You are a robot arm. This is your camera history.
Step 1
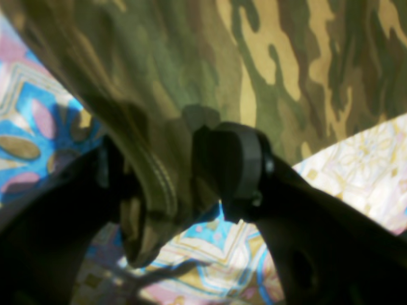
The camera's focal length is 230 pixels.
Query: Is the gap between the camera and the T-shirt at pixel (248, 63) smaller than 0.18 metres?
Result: Yep.
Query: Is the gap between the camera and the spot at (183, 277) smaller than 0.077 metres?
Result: Nope.
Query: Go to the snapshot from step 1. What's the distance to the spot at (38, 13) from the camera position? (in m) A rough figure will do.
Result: It's 0.08 metres away.
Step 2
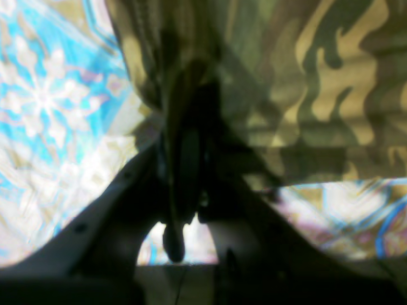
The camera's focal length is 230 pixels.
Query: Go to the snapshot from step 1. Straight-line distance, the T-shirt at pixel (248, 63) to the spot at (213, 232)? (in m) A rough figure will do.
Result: About 0.09 metres apart.
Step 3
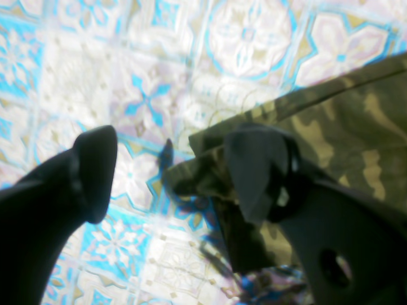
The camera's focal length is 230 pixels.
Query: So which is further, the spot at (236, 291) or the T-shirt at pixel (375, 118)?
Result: The spot at (236, 291) is more distant.
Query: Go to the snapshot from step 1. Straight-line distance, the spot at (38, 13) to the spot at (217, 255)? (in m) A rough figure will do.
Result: That's roughly 0.14 metres.
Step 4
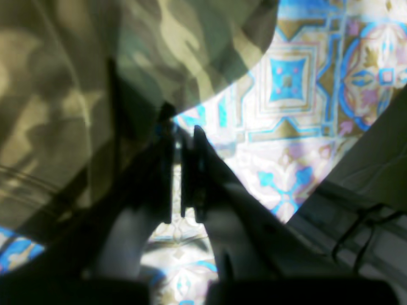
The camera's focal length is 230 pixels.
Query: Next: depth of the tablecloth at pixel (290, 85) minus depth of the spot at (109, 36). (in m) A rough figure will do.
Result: By about 0.05 metres.
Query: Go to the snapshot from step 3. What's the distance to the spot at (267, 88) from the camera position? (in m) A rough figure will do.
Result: That's 0.23 metres.
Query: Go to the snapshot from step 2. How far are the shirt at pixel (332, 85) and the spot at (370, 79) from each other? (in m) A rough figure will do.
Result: Somewhere around 0.02 metres.
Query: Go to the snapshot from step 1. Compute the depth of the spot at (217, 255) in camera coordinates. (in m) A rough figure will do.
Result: Approximately 0.13 metres.
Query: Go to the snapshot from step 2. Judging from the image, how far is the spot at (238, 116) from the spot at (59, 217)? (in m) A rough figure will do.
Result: That's roughly 0.16 metres.
